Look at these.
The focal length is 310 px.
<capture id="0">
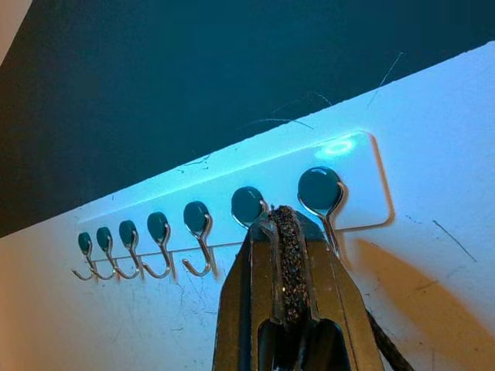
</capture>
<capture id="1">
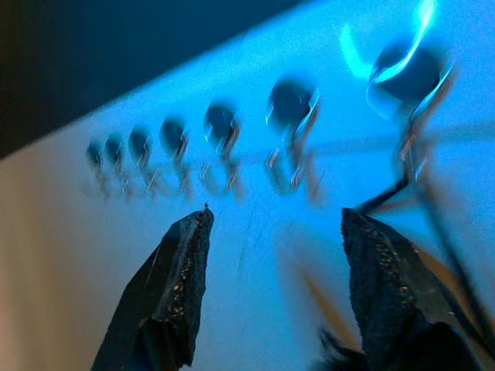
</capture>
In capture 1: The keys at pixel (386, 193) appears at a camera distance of 3.8 inches.
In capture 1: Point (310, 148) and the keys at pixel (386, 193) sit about 1.2 inches from each other.
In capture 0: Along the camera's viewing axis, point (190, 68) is 6.8 inches out.
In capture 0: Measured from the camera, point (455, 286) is 3.9 inches away.
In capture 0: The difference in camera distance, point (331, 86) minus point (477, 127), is 1.0 inches.
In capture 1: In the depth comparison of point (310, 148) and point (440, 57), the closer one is point (440, 57).
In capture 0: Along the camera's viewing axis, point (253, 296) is 2.8 inches out.
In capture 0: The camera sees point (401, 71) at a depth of 4.1 inches.
